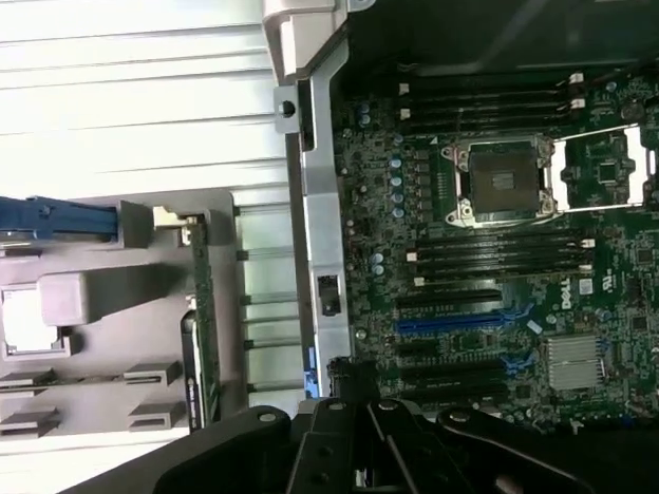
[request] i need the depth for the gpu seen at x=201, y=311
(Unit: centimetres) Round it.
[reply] It's about 29 cm away.
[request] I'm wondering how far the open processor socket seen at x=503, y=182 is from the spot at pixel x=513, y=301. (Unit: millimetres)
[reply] Roughly 102 mm.
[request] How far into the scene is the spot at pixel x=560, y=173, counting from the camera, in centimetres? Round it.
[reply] 34 cm or so.
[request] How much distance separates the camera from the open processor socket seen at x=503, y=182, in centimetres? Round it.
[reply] The depth is 35 cm.
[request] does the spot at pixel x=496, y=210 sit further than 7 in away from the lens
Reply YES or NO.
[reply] YES
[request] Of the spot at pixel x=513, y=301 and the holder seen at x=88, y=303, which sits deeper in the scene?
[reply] It's the spot at pixel x=513, y=301.
